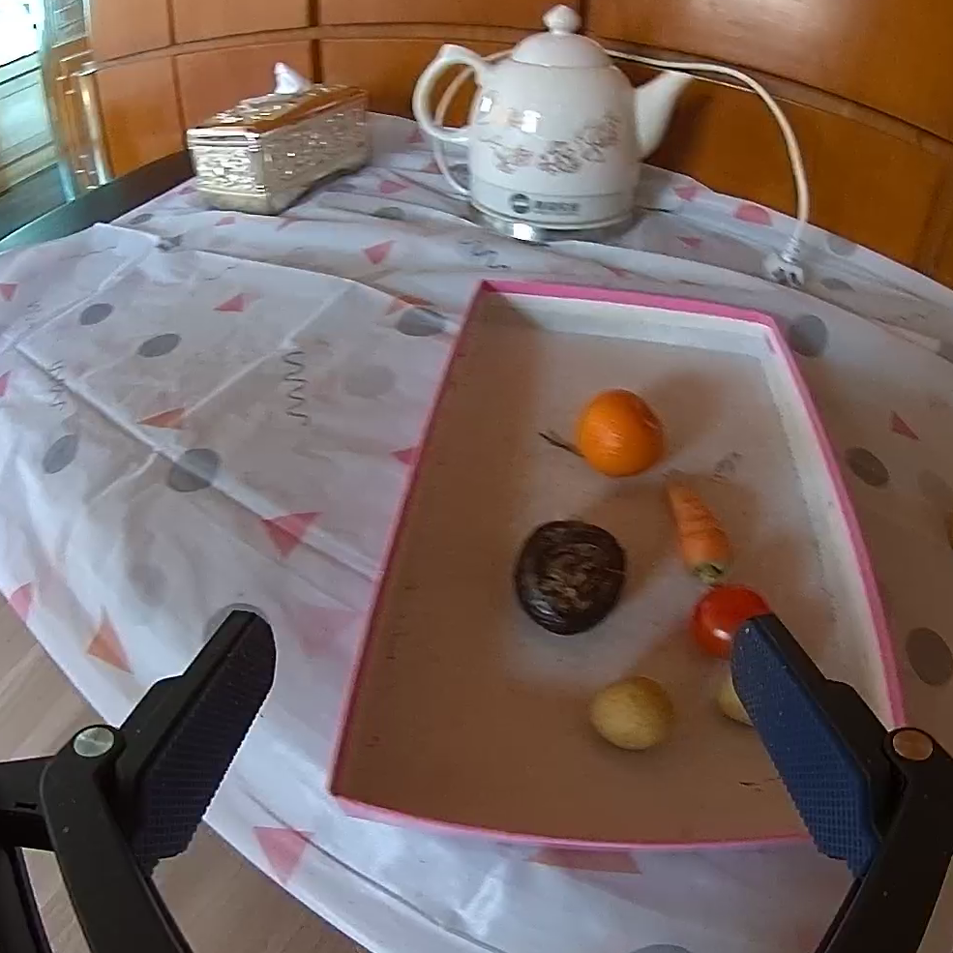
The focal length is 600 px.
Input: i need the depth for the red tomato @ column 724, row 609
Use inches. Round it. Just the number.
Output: 8
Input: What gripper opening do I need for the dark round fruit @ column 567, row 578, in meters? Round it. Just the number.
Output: 0.04
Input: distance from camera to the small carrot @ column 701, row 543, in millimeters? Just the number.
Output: 229
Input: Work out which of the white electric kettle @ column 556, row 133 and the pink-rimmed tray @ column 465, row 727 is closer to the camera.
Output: pink-rimmed tray
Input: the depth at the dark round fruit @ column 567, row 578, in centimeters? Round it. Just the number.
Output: 21
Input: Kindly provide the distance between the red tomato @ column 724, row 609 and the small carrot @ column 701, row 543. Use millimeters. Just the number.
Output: 34
